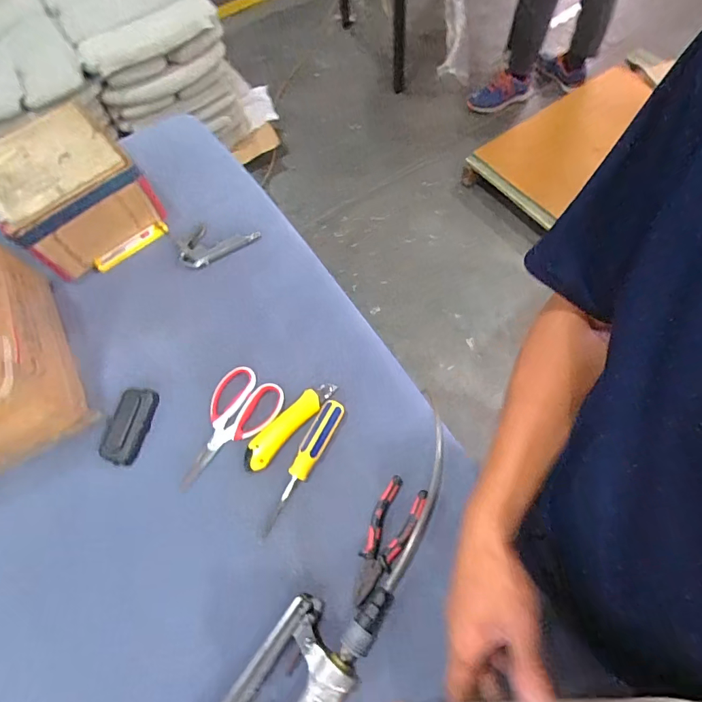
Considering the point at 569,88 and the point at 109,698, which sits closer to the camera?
the point at 109,698

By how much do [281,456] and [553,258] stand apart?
0.41 meters

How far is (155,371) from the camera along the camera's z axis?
638 mm

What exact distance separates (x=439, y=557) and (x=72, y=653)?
0.46m

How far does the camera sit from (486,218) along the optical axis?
1628 millimetres

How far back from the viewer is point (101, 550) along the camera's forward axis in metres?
0.56

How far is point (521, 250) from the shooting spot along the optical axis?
61.53 inches

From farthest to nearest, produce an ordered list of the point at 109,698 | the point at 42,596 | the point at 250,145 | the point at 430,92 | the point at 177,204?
the point at 430,92, the point at 250,145, the point at 177,204, the point at 42,596, the point at 109,698

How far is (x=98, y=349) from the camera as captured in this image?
65.1cm

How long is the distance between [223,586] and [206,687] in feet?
0.33

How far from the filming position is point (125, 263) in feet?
2.37

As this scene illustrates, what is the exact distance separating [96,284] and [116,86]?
3.583 feet

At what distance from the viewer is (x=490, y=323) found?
4.817ft

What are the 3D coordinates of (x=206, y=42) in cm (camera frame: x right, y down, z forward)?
(-46.5, -99.2, 136.6)

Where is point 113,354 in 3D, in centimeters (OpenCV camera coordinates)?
(-36.3, 0.5, 64.9)

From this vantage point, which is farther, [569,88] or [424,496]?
[569,88]

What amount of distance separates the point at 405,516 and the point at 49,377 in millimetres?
499

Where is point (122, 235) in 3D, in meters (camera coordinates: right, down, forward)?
(-0.415, -0.210, 0.773)

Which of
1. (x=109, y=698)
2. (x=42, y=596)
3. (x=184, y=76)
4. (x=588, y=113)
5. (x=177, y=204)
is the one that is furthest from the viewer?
(x=588, y=113)

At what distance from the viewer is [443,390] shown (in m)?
1.37

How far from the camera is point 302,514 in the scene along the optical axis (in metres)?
0.55

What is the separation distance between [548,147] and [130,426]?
1.67 m

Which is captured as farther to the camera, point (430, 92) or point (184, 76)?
point (430, 92)
